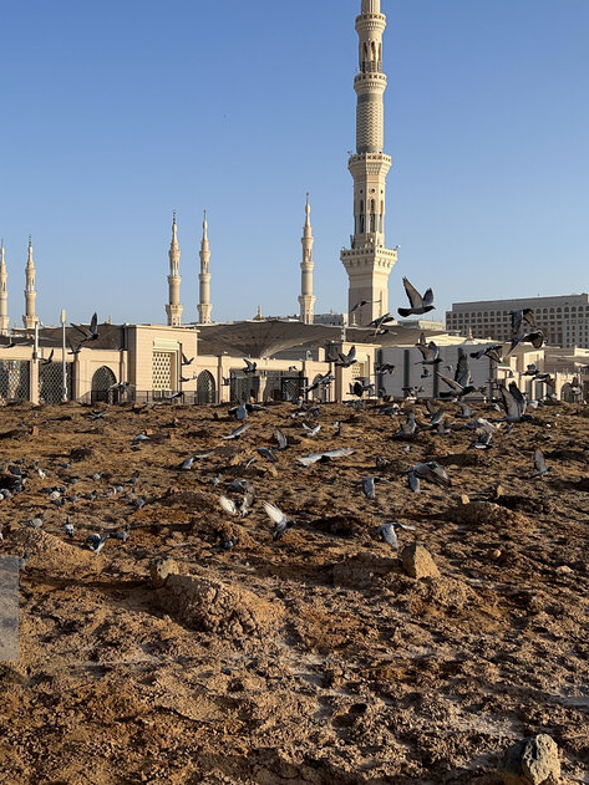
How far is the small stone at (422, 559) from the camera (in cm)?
579.7
